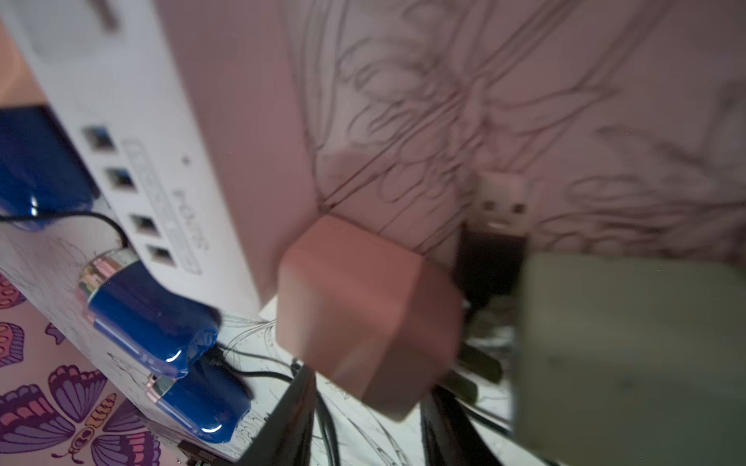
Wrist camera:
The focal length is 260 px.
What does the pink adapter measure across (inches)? 1.9 inches
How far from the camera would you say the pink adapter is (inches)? 2.5 inches
